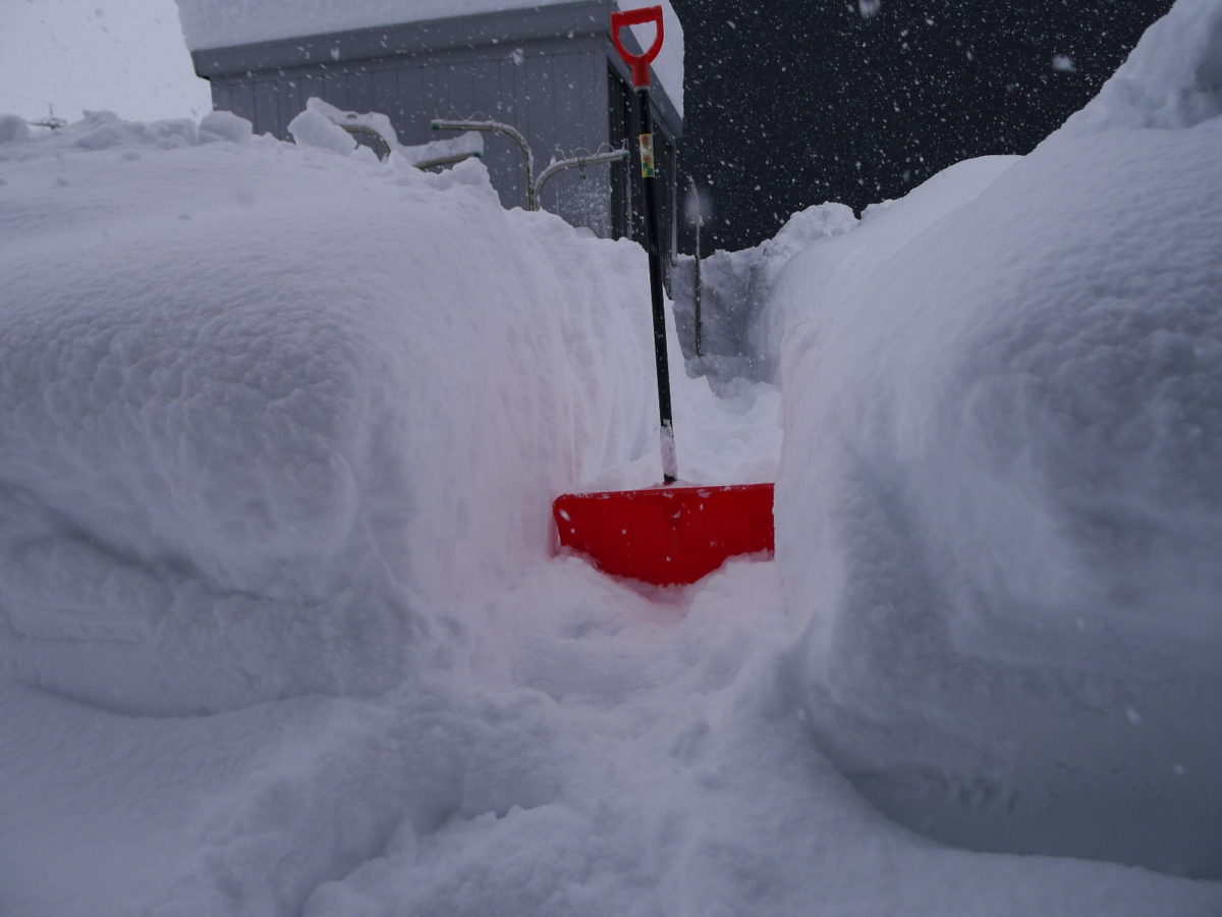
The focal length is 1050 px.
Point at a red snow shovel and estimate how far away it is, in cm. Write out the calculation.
Position in the image: (665, 509)
Edge pixels: (635, 11), (670, 583)
Span in pixels = √((670 − 635)² + (583 − 11)²) = 573 px
Real span ≈ 117.8 cm
Distance = focal length × real span / span in pixels = 1050 × 117.8 / 573 = 215.9 cm
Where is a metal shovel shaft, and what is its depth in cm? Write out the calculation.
Position in the image: (655, 287)
Edge pixels: (641, 86), (670, 482)
Span in pixels = √((670 − 641)² + (482 − 86)²) = 397 px
Real span ≈ 92.3 cm
Distance = focal length × real span / span in pixels = 1050 × 92.3 / 397 = 244.1 cm
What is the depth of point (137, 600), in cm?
163.4
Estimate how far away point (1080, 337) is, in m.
1.293
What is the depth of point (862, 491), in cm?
151.7
